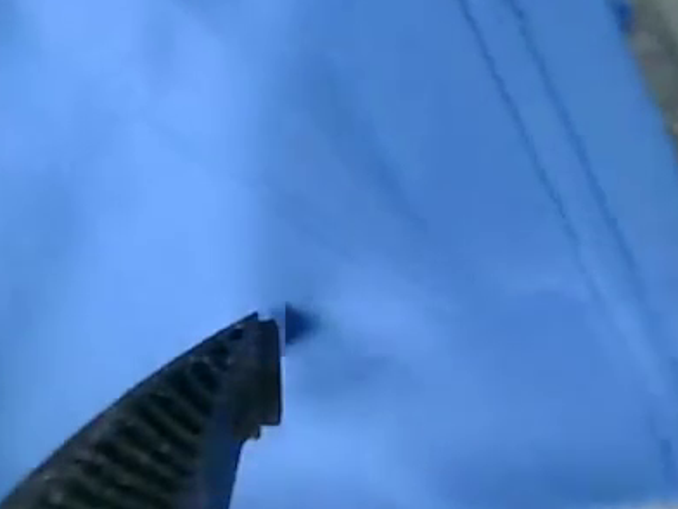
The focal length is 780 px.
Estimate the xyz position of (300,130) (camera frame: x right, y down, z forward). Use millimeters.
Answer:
(-7, -22, 136)

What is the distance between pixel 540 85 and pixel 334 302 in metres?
0.052

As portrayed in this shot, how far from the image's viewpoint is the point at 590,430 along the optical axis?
150 millimetres

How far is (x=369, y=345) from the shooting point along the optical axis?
147 mm

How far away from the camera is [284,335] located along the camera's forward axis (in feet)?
0.486

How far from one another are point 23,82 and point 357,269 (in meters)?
0.069

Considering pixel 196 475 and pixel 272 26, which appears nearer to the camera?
pixel 196 475

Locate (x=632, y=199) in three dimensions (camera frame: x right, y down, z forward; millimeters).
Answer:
(49, -9, 131)

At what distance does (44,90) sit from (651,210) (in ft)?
0.354

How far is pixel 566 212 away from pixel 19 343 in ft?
0.363

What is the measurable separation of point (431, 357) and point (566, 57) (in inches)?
2.33

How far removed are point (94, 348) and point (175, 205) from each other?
0.036 meters

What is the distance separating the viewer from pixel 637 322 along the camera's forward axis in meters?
0.141

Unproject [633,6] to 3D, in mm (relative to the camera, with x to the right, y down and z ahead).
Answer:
(45, -38, 121)

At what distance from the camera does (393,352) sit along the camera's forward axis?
0.147 meters

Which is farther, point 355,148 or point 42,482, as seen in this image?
point 355,148

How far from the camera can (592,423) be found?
150 millimetres

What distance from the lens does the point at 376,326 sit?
14.6 cm

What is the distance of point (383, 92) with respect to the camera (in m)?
0.131

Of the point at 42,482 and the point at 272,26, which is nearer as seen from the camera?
the point at 42,482

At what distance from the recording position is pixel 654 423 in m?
0.148
